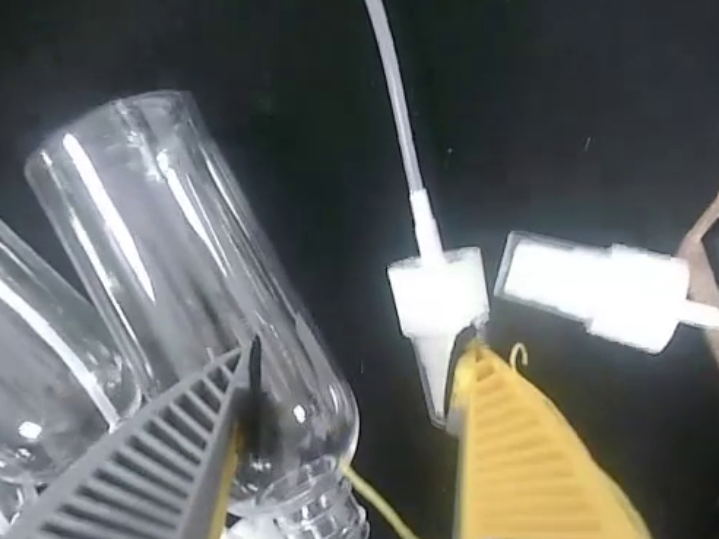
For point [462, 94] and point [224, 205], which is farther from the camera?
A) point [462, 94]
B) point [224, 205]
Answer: A)
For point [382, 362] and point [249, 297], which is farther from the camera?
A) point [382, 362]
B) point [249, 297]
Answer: A)
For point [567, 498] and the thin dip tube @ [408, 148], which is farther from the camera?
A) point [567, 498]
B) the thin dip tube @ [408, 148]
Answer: B)
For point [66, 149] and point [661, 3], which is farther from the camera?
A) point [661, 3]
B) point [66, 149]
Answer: A)
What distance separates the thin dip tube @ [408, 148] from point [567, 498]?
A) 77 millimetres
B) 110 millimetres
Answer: B)
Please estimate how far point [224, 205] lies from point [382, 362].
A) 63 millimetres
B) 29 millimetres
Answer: A)
